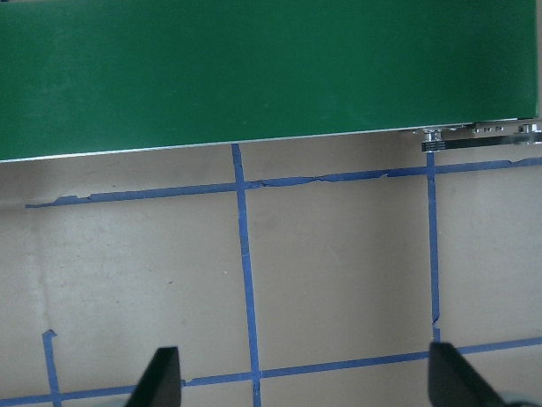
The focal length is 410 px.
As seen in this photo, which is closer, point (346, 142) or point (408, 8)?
point (408, 8)

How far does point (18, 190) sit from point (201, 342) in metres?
0.284

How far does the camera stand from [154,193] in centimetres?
48.8

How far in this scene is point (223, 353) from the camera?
51.2 cm

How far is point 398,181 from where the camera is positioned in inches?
19.84

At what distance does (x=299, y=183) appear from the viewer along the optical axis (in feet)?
1.631

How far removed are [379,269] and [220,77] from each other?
30.0 centimetres

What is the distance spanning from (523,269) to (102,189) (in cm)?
53.8

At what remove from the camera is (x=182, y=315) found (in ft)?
1.656

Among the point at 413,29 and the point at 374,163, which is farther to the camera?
the point at 374,163

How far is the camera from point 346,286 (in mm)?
513

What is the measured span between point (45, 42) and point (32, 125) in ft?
0.266

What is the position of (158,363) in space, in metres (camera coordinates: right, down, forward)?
(-0.036, 0.051, 0.131)

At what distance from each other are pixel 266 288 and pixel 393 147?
9.24 inches

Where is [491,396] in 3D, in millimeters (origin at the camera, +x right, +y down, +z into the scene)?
(60, 53, 110)

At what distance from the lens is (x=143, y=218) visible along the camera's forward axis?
0.490 meters

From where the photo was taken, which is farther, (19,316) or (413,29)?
(19,316)

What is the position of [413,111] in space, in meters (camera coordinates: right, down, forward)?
(0.147, -0.095, 0.421)

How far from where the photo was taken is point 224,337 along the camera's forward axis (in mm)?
511

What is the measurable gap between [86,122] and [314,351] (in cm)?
37.6

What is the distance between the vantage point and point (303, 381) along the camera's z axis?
52.2cm
